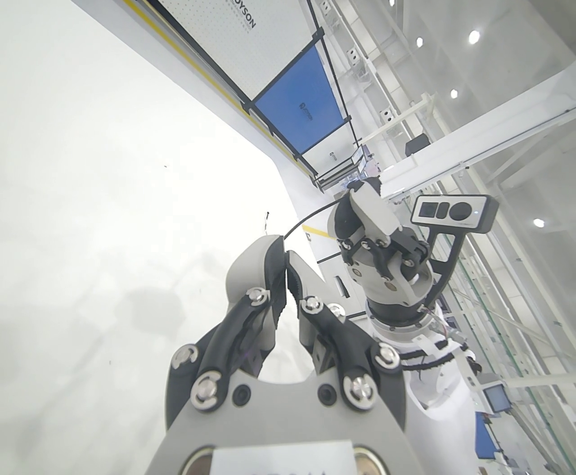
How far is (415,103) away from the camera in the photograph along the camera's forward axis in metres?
3.61

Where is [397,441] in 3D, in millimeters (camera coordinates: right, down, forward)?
(28, 48, 47)

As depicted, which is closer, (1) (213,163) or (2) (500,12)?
(1) (213,163)

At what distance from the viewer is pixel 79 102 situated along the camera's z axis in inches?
8.14

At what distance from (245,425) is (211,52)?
2.27 metres

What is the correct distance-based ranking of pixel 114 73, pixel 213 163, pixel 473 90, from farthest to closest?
pixel 473 90
pixel 213 163
pixel 114 73

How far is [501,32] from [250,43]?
2.95 meters

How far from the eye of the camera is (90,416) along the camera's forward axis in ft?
0.44

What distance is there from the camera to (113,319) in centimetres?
16.4

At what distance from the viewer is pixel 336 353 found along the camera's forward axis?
0.07 m

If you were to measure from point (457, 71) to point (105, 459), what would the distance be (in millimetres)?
4722

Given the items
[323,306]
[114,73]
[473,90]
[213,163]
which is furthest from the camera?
[473,90]

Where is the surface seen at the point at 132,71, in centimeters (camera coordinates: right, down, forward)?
(-21.1, -24.0, 28.5)

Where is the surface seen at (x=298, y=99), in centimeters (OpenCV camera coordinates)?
(19.9, -150.6, 215.1)

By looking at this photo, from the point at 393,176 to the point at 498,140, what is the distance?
3.401ft

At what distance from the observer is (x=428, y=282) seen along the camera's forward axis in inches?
7.33

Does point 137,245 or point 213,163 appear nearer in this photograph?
point 137,245

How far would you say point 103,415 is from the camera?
0.14 metres

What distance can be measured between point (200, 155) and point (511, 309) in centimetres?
551.0

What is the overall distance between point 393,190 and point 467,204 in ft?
10.23

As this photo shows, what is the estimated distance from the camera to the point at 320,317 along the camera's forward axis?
0.08 m

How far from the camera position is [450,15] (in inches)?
106.15

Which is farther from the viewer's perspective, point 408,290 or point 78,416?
point 408,290
